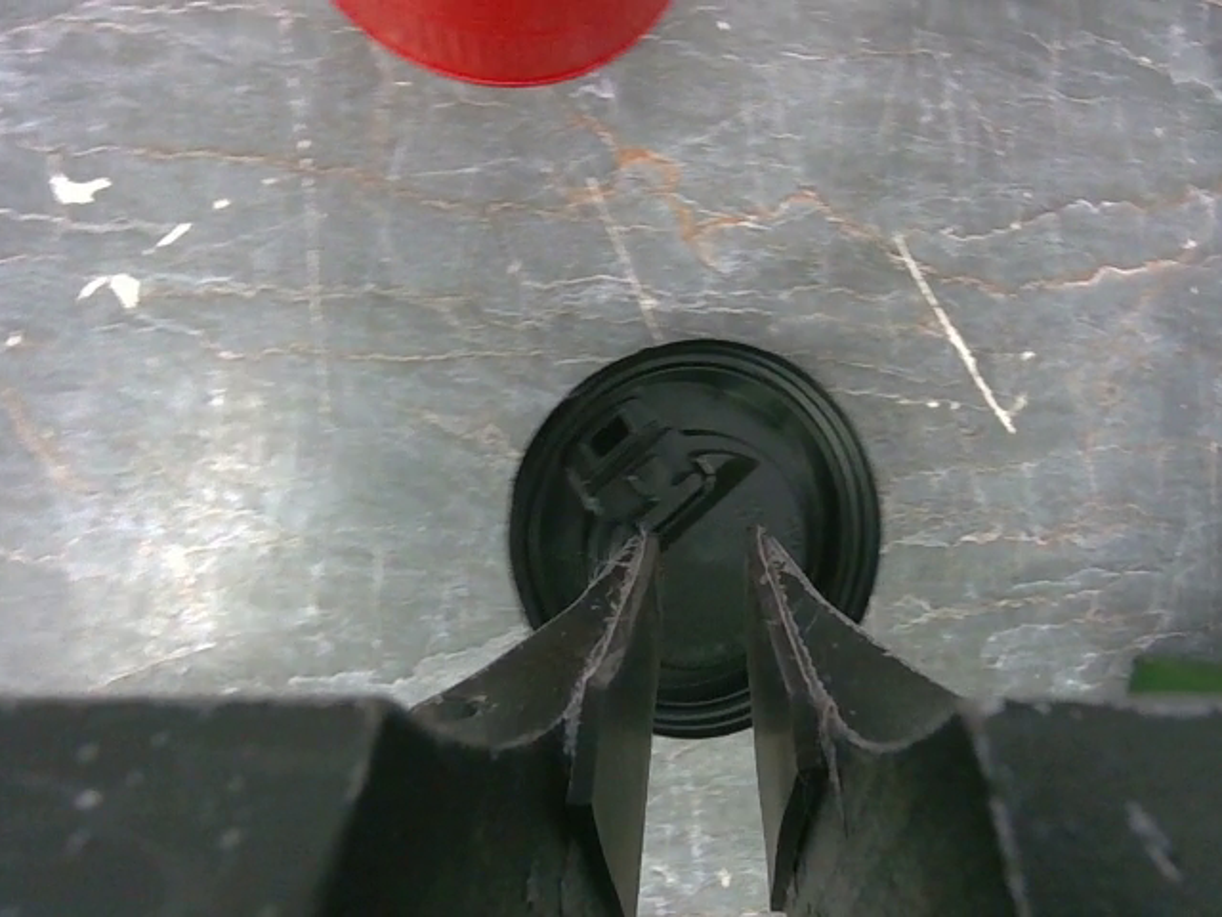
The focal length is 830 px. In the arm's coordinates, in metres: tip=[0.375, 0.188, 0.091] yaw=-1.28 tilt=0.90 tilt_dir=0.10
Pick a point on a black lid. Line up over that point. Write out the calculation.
Black lid: at (694, 447)
Spot straight below the gripper: (656, 529)
Error right in the image ≈ 0.009 m
Error up in the image ≈ 0.020 m
Image right, in the arm's axes = (cos(yaw), sin(yaw)) = (cos(-1.28), sin(-1.28)) = (0.287, -0.958)
Image up, in the arm's axes = (-sin(yaw), cos(yaw)) = (0.958, 0.287)
Move = error right × image right + error up × image up = 0.009 × (0.287, -0.958) + 0.020 × (0.958, 0.287) = (0.022, -0.003) m
Goal = tip + move = (0.375, 0.188) + (0.022, -0.003) = (0.397, 0.185) m
Length of the move = √(0.022² + (-0.003)²) = 0.022 m
Lined up before the move (within 0.02 m)? 0.022 ≥ 0.02, so no
